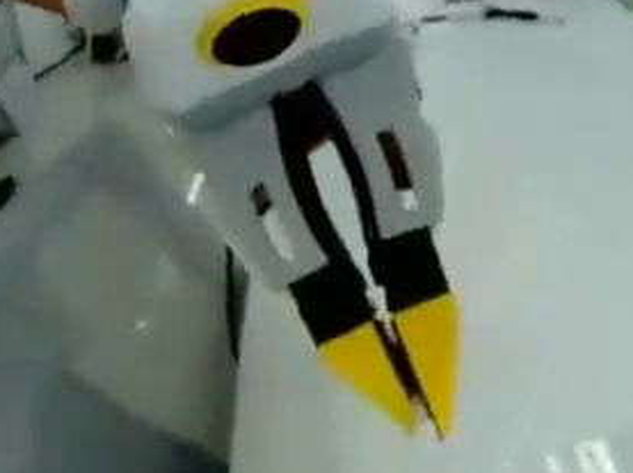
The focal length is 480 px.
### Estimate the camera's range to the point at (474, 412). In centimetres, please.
25.0 cm

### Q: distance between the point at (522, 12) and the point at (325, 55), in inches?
42.8 in

